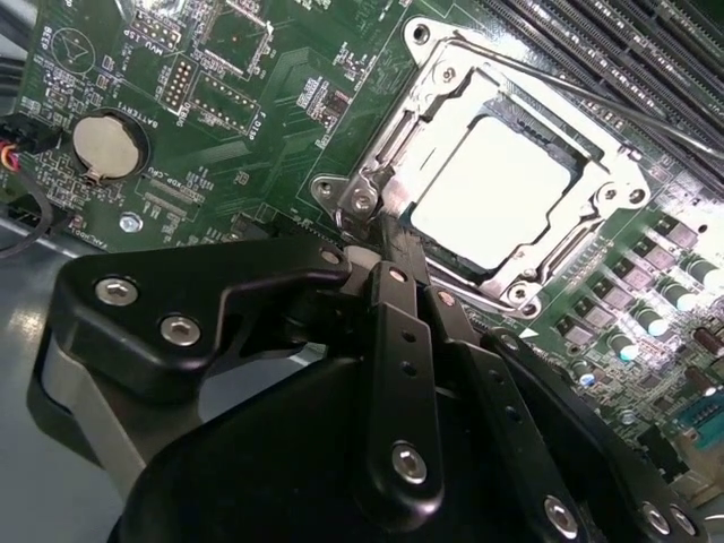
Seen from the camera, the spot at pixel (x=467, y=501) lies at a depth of 6.9 centimeters.
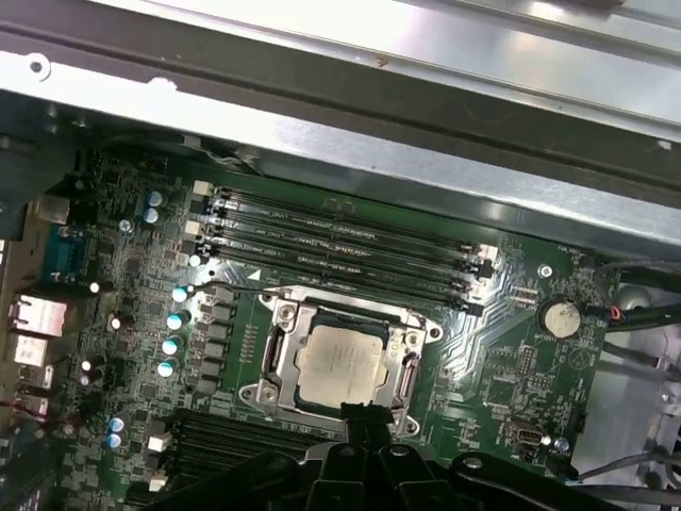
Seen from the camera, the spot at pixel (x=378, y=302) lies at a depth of 23.3 centimeters.
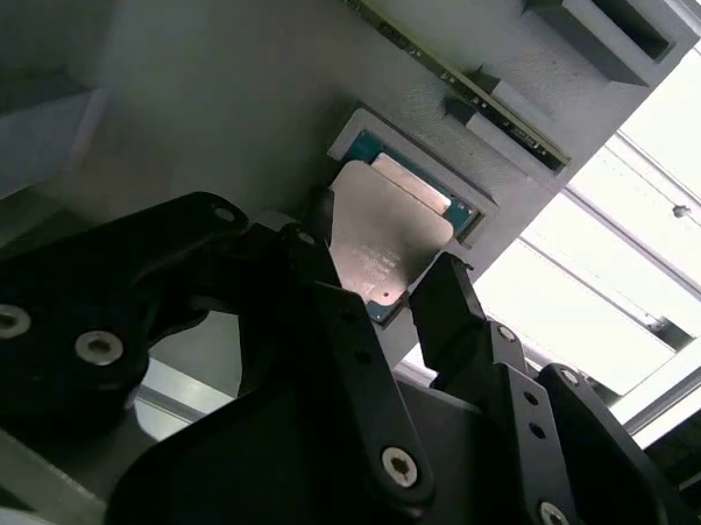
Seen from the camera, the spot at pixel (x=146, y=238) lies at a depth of 8.9 centimeters.
